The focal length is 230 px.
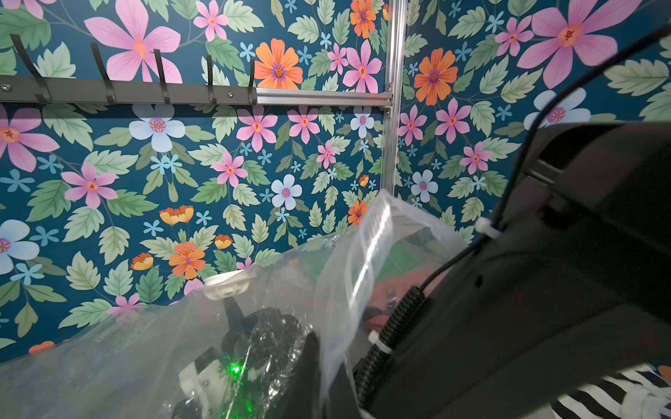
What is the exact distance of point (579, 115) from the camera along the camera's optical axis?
390 millimetres

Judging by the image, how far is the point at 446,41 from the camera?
539 mm

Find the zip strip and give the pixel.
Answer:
(377, 224)

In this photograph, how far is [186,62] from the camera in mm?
427

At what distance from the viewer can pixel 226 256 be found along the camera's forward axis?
554 millimetres

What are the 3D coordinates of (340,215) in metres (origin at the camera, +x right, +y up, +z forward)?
(0.048, -0.012, 0.696)

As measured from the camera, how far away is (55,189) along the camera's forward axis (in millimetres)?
386

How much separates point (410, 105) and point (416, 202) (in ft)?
0.844

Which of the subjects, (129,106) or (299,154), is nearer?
(129,106)

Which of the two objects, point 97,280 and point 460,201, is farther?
point 460,201

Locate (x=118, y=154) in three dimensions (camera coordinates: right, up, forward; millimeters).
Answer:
(-368, 95, 418)

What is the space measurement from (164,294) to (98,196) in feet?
0.722

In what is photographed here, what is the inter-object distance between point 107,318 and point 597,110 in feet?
3.067

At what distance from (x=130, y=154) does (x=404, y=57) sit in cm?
67.2

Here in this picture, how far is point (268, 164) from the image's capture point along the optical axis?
0.556m

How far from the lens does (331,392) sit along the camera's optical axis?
67mm

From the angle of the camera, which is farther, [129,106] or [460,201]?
[460,201]

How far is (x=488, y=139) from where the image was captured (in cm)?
50.8
